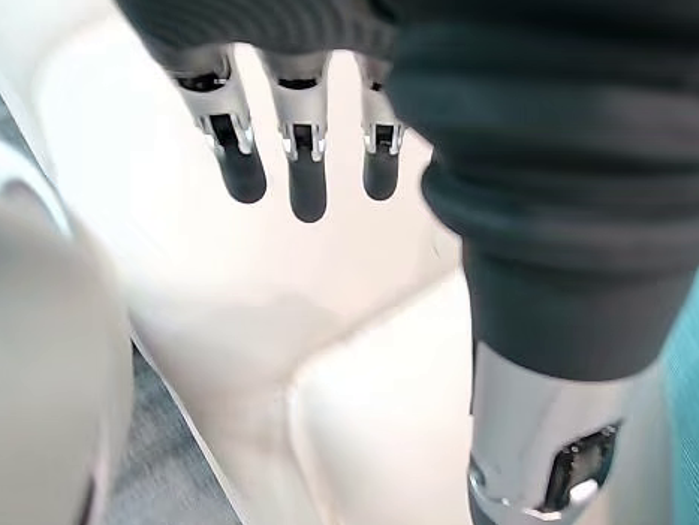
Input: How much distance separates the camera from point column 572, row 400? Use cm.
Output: 5.9 centimeters.
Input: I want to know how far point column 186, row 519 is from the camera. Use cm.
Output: 53.7 centimeters.
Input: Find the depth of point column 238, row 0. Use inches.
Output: 2.6 inches.
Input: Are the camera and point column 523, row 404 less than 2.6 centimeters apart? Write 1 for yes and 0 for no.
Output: 0
